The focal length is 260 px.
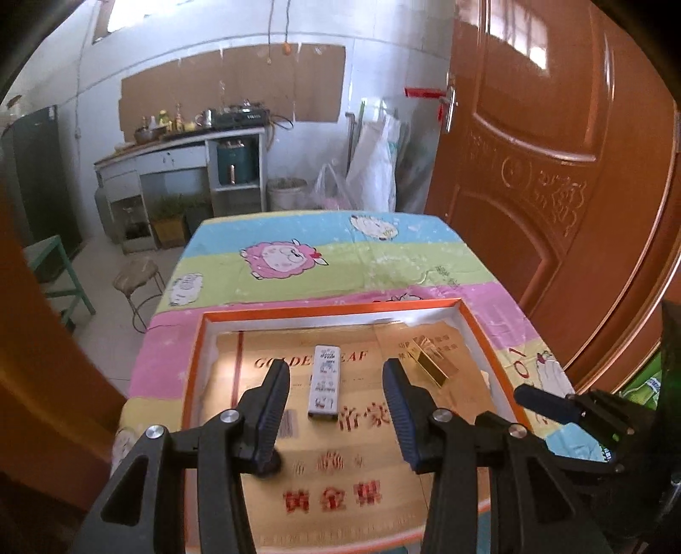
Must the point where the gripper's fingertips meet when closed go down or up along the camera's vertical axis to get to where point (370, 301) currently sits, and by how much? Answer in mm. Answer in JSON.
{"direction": "up", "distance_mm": 31}

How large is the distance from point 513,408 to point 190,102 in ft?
7.353

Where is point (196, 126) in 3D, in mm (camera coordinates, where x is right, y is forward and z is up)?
(-998, 1353, 1209)

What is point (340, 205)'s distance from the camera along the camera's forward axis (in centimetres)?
122.0

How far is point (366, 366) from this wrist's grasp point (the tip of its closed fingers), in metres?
0.127

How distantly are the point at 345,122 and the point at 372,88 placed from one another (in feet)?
1.184

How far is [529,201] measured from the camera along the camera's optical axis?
0.507m

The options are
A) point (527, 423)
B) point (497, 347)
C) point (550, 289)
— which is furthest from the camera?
point (550, 289)

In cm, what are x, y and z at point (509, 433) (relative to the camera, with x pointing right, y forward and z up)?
(5.6, 6.3, -4.4)

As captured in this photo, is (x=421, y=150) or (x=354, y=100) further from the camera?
(x=354, y=100)

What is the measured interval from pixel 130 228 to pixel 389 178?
1.794 meters

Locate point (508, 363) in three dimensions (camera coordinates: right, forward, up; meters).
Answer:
(0.210, 0.265, -0.080)

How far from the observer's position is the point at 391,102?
61.62 inches

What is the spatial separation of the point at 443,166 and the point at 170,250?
5.569ft

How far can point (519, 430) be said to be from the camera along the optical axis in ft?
0.205

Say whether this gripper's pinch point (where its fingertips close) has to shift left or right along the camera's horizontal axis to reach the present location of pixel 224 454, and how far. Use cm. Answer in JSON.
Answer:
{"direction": "left", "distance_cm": 3.1}

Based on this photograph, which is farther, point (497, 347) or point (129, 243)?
point (129, 243)

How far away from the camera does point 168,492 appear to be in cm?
4.6

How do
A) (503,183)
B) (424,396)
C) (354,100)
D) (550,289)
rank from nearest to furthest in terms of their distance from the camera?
1. (424,396)
2. (550,289)
3. (503,183)
4. (354,100)

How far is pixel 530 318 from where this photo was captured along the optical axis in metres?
0.555

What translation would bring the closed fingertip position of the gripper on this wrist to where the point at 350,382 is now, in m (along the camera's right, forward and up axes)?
(0.012, 0.104, -0.043)

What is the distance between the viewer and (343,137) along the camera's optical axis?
1697mm

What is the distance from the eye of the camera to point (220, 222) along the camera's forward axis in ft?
1.575

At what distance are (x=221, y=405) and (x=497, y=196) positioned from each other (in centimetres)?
80.8

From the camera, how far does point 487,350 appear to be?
0.802ft

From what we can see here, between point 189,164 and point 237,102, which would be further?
point 237,102

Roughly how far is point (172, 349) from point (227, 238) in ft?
0.822
